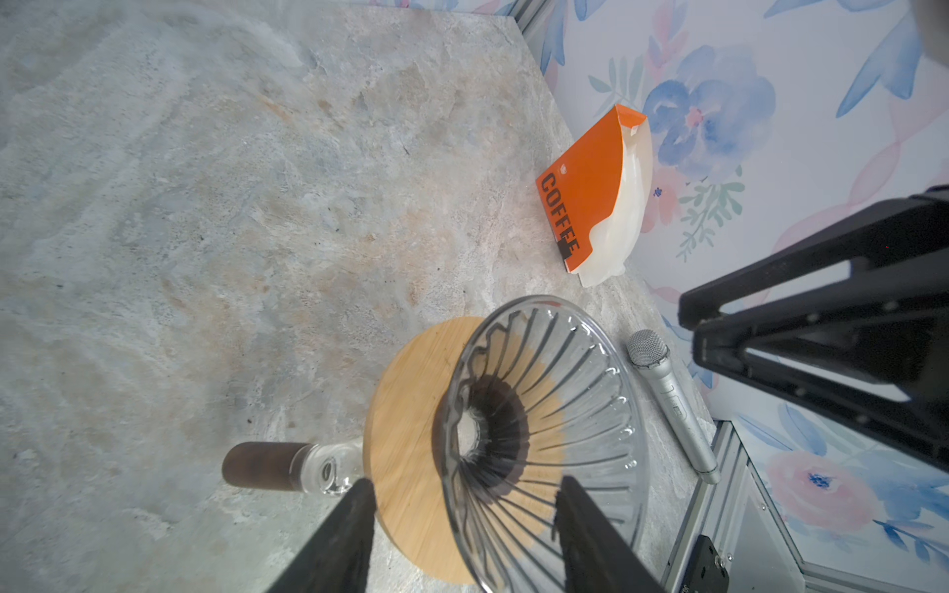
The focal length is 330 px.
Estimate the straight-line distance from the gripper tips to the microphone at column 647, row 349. 418 mm
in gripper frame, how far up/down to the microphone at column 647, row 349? 159 mm down
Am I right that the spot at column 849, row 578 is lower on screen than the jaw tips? yes
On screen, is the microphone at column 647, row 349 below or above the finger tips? above
